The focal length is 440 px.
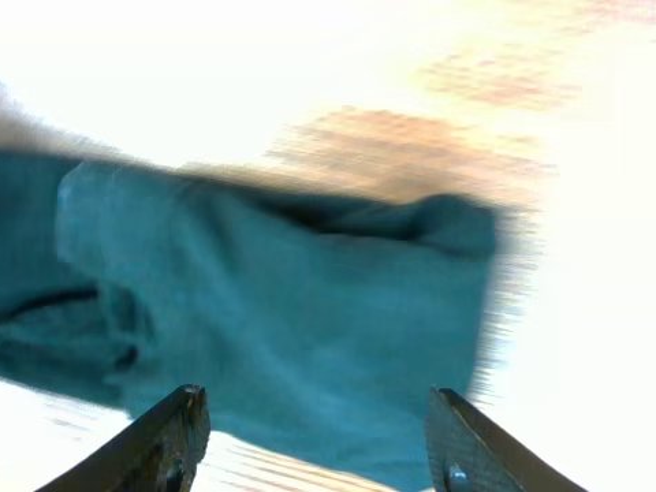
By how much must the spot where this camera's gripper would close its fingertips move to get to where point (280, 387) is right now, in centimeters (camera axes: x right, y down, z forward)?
(-1.7, 2.3, 8.6)

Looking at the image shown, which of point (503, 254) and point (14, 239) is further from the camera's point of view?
point (14, 239)

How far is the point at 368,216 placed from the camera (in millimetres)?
166

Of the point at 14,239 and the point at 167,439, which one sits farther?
the point at 14,239

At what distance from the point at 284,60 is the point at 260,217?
5.7 cm

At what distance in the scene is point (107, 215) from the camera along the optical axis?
0.175 m

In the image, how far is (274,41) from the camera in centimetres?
15.4

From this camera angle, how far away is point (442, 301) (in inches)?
6.55

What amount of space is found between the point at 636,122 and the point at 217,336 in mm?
167

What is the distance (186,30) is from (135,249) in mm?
85

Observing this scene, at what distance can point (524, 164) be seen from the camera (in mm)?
153

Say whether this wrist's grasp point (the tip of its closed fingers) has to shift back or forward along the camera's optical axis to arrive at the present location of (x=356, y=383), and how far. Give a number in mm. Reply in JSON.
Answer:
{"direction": "forward", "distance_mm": 80}

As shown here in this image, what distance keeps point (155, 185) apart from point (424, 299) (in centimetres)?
11.3

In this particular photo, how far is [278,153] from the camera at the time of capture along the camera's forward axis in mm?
165

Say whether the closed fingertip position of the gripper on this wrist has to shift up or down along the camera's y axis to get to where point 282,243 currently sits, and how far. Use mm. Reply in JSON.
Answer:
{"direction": "up", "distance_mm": 35}

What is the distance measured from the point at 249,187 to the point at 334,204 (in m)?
0.034

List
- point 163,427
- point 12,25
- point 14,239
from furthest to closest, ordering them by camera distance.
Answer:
1. point 14,239
2. point 12,25
3. point 163,427

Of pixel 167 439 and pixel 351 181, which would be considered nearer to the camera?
pixel 167 439

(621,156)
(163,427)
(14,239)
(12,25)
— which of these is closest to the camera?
(163,427)

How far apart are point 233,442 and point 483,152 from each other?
0.171 m

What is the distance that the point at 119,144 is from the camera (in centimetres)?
17.5

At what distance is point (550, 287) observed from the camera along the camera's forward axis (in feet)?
0.537

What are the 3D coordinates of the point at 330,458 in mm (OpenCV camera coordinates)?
(1, 93, 194)

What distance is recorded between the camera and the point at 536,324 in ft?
0.554

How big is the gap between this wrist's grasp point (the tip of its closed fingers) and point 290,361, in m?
0.083

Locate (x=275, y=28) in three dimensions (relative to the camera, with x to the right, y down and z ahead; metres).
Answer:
(-0.018, -0.076, 0.152)

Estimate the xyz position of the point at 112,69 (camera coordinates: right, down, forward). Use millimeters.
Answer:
(-83, -68, 166)
